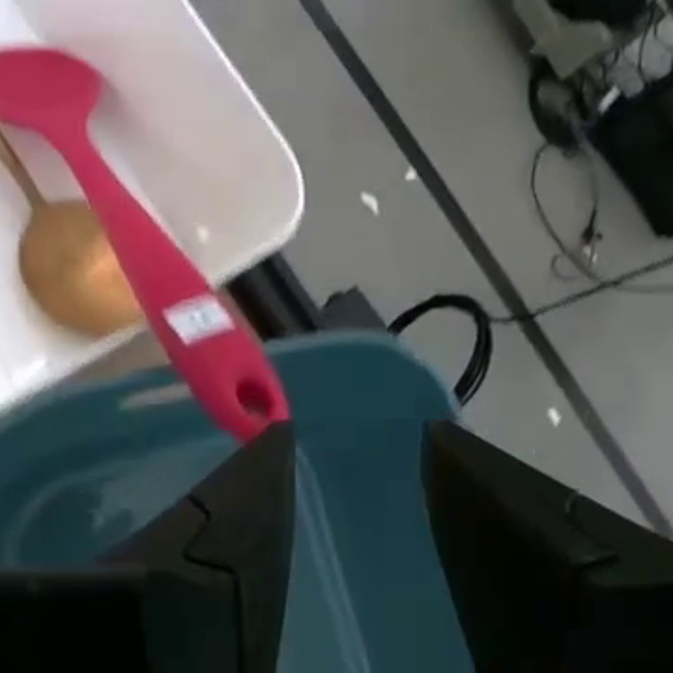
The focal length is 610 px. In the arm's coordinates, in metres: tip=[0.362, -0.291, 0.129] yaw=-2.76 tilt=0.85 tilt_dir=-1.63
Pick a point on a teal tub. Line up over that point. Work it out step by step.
Teal tub: pixel (128, 466)
Spot straight below the gripper: (179, 513)
Error right in the image ~ -0.020 m
Error up in the image ~ 0.014 m
Image right, in the arm's axes = (cos(yaw), sin(yaw)) = (cos(-2.76), sin(-2.76)) = (-0.928, -0.372)
Image up, in the arm's axes = (-sin(yaw), cos(yaw)) = (0.372, -0.928)
Move = error right * image right + error up * image up = -0.020 * (-0.928, -0.372) + 0.014 * (0.372, -0.928) = (0.024, -0.006) m
Target = tip + move = (0.362, -0.291) + (0.024, -0.006) = (0.386, -0.297) m
Distance to move = sqrt(0.024**2 + (-0.006)**2) = 0.025 m
Lined up before moving (within 0.02 m)? 0.025 >= 0.02, so no
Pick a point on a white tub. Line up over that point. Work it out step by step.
White tub: pixel (240, 159)
Spot straight below the gripper: (179, 513)
Error right in the image ~ -0.007 m (as if seen from straight overhead; perspective puts the point's pixel right of the landing spot)
Error up in the image ~ 0.101 m
Image right, in the arm's axes = (cos(yaw), sin(yaw)) = (cos(-2.76), sin(-2.76)) = (-0.928, -0.372)
Image up, in the arm's axes = (-sin(yaw), cos(yaw)) = (0.372, -0.928)
Move = error right * image right + error up * image up = -0.007 * (-0.928, -0.372) + 0.101 * (0.372, -0.928) = (0.044, -0.091) m
Target = tip + move = (0.362, -0.291) + (0.044, -0.091) = (0.406, -0.382) m
Distance to move = sqrt(0.044**2 + (-0.091)**2) = 0.101 m
Lined up before moving (within 0.02 m)? 0.101 >= 0.02, so no
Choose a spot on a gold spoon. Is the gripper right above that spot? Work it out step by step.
Gold spoon: pixel (62, 253)
Spot straight below the gripper: (179, 513)
Error right in the image ~ -0.053 m
Error up in the image ~ 0.075 m
Image right, in the arm's axes = (cos(yaw), sin(yaw)) = (cos(-2.76), sin(-2.76)) = (-0.928, -0.372)
Image up, in the arm's axes = (-sin(yaw), cos(yaw)) = (0.372, -0.928)
Move = error right * image right + error up * image up = -0.053 * (-0.928, -0.372) + 0.075 * (0.372, -0.928) = (0.077, -0.050) m
Target = tip + move = (0.362, -0.291) + (0.077, -0.050) = (0.439, -0.341) m
Distance to move = sqrt(0.077**2 + (-0.050)**2) = 0.092 m
Lined up (within 0.02 m)? 0.092 >= 0.02, so no
